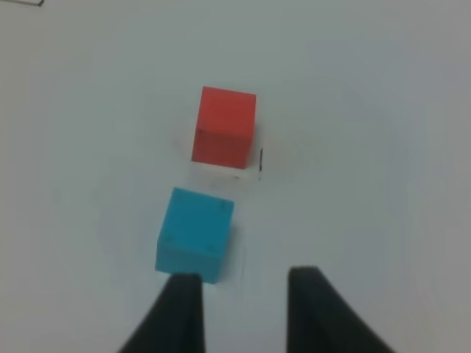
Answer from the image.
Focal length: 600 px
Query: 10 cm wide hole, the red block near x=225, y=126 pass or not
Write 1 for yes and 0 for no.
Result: 1
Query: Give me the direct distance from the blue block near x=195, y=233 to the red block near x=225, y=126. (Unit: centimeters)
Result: 8.4 cm
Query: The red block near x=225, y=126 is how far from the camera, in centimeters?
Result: 40.7 cm
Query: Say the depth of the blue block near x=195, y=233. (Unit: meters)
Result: 0.359 m
